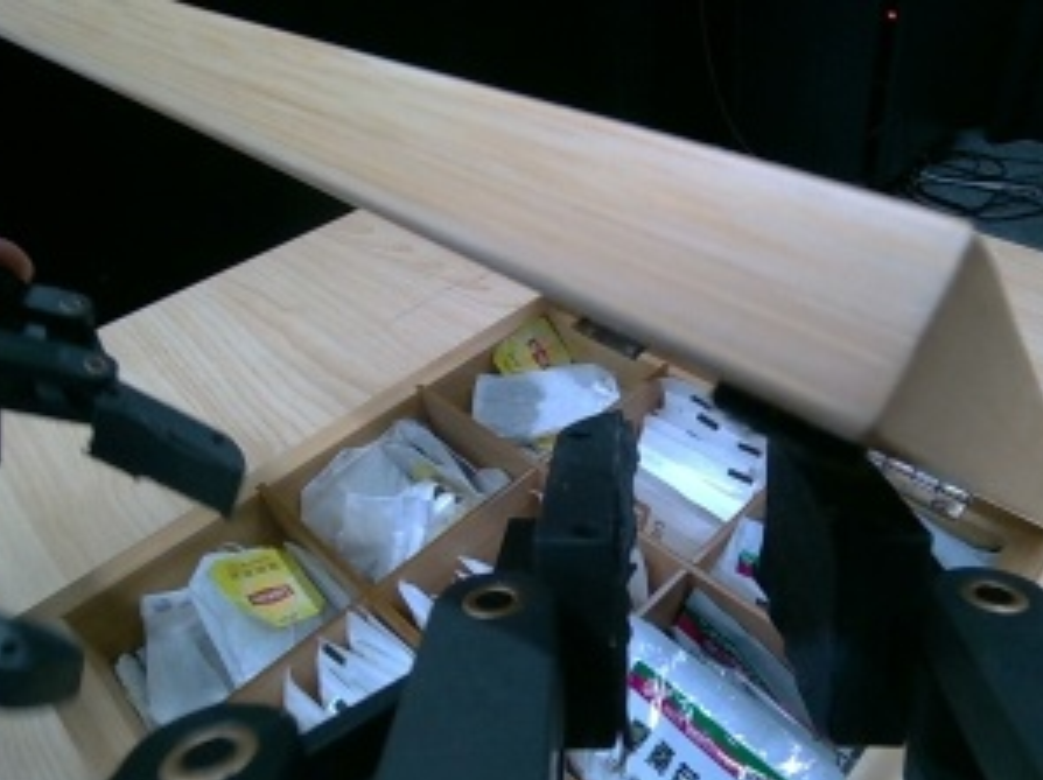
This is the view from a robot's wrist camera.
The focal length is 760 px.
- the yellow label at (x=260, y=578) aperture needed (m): 0.021
